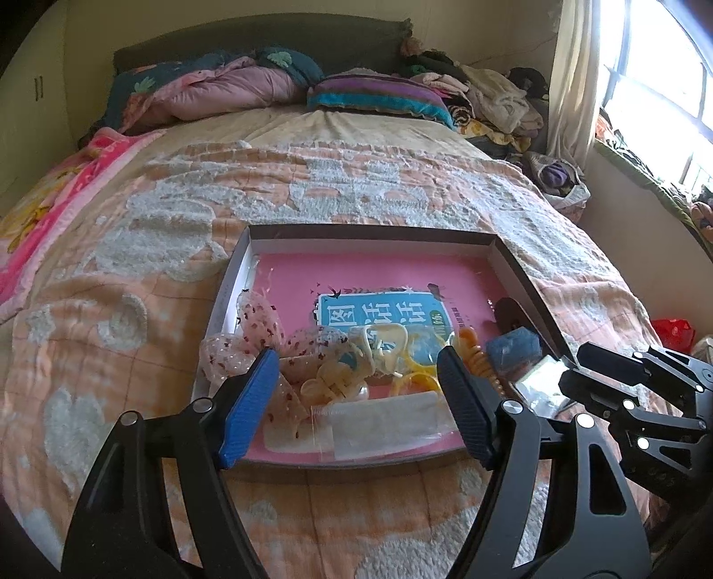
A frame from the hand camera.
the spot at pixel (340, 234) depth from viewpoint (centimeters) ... 29.3
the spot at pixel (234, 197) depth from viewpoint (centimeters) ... 37.1
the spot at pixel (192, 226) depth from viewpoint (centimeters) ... 31.2
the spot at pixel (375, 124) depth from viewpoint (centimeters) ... 79.6
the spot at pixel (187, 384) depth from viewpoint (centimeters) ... 17.7
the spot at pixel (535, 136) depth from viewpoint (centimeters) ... 129.1
